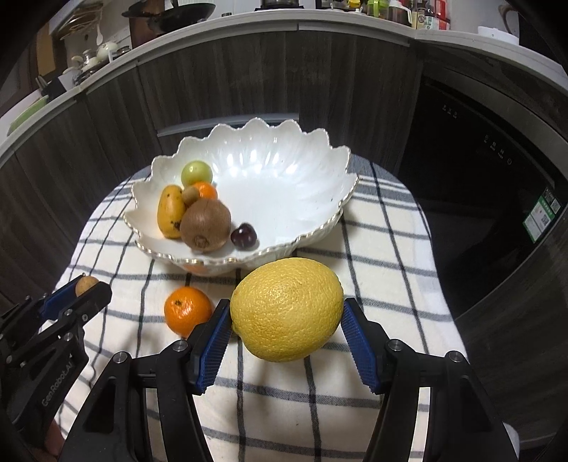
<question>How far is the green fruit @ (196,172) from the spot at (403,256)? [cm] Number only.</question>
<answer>29.1</answer>
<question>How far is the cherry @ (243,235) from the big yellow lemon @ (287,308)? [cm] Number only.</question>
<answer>14.6</answer>
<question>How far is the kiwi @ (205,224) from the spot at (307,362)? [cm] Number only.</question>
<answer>16.1</answer>
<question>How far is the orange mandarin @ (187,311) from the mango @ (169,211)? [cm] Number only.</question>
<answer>11.9</answer>
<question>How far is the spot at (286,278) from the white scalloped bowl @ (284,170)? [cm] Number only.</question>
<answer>25.4</answer>
